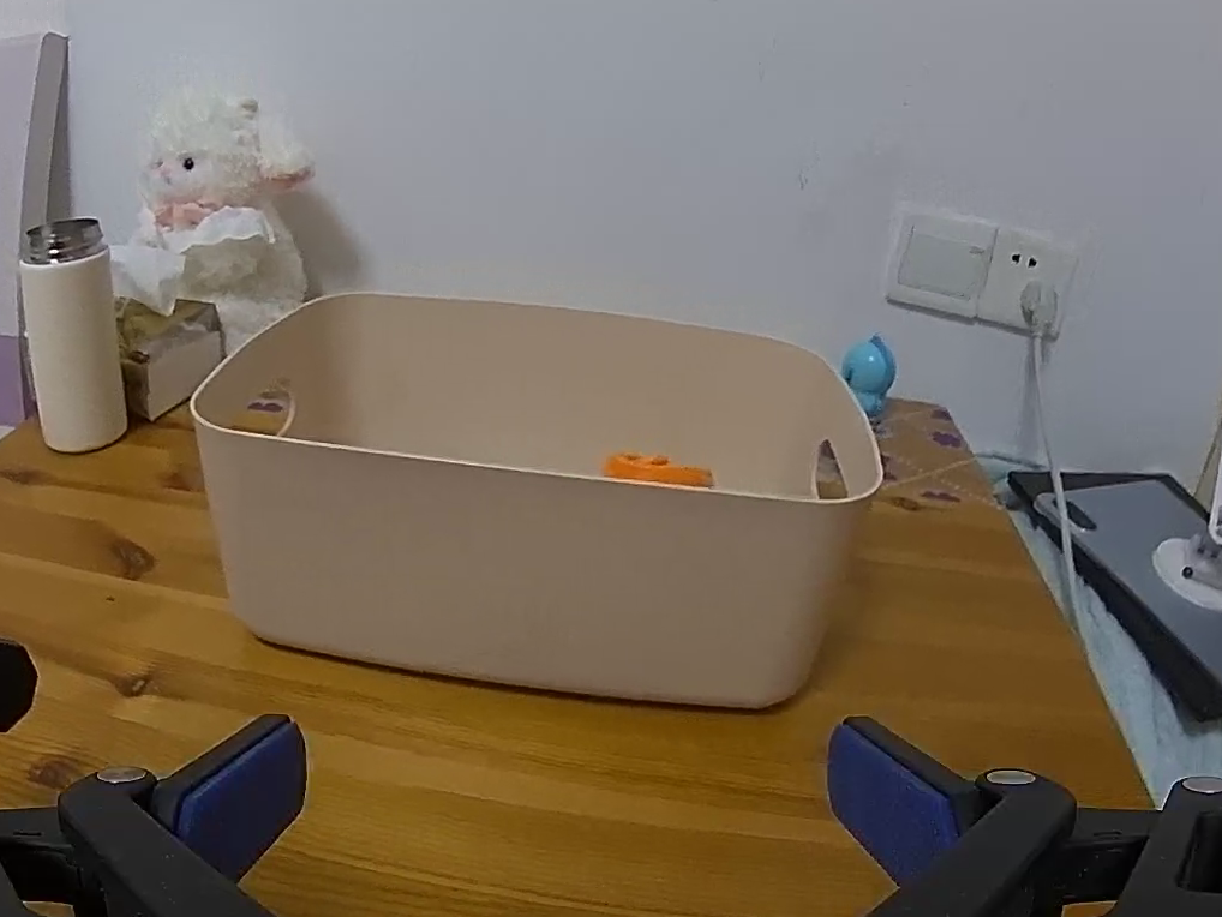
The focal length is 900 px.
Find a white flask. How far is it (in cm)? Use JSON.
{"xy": [76, 339], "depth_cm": 51.3}
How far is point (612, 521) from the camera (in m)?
0.330
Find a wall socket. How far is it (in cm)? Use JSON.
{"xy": [982, 267], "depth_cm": 70.5}
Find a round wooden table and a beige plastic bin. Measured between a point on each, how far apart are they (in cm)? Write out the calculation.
Round wooden table: at (586, 795), depth ≈ 34.8 cm
Beige plastic bin: at (538, 591), depth ≈ 35.2 cm
Offset in the image plane ≈ 8.4 cm
Depth offset = 35.2 − 34.8 = 0.4 cm
Distance = √(offset in the image plane² + depth offset²) = √(8.4² + 0.4²) = 8.4 cm
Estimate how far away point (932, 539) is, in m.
0.554
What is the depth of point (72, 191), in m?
0.752
